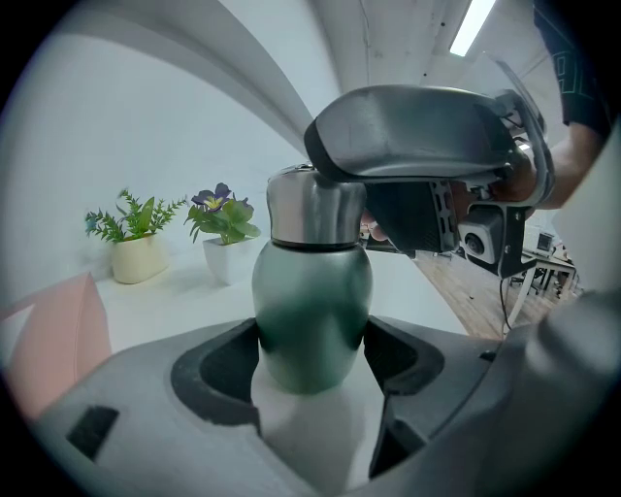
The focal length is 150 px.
In terms of distance to the camera, between the steel lid at x=313, y=210 and the surface at x=220, y=196 the larger belongs to the surface at x=220, y=196.
Seen from the camera, the green travel cup at x=313, y=310 lies at a depth of 5.7 cm.
The distance between the lens and the surface at x=364, y=286 is 6.4 cm.
Along the camera's viewing axis, the surface at x=223, y=283 is 21.8 cm out.
The image puts the surface at x=270, y=292 at a depth of 6.1 cm.
The surface at x=237, y=203 is at a depth of 18.4 cm.
The depth of the surface at x=253, y=323 is 7.4 cm.
The green travel cup at x=313, y=310 and the steel lid at x=313, y=210 are 4.0 cm apart.
